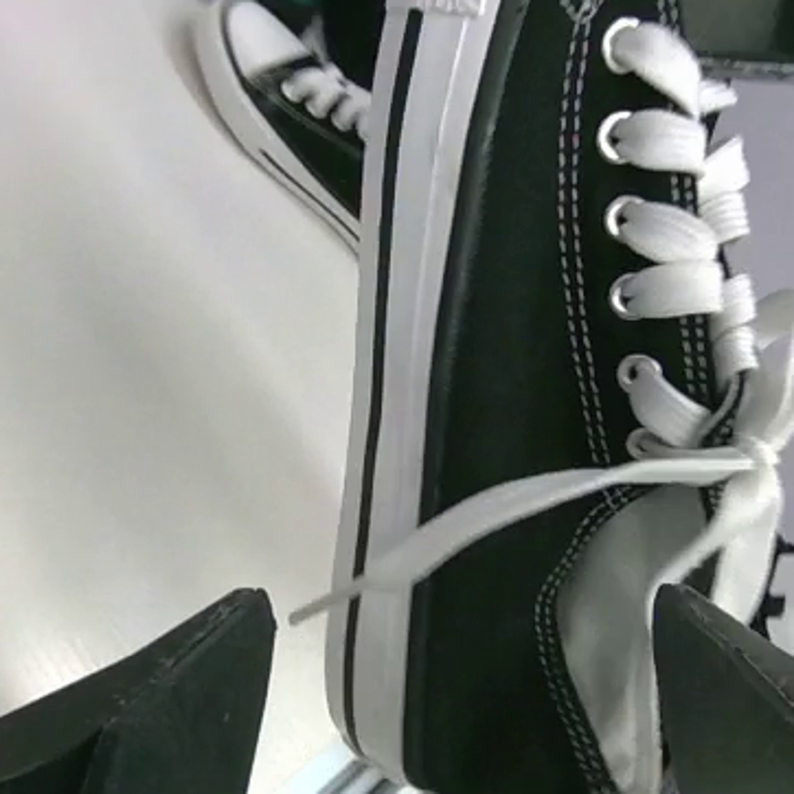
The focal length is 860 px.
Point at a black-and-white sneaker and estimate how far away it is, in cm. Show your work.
Location: (290, 108)
Edges: (253, 156), (332, 67)
Size in pixels = sqrt((332 - 253)**2 + (156 - 67)**2) = 119 px
Real size ~ 7.1 cm
Distance = focal length * real size / size in pixels = 860 * 7.1 / 119 = 51.3 cm
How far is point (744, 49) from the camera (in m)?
0.188
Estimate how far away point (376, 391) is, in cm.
17.8
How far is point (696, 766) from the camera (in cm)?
11.9
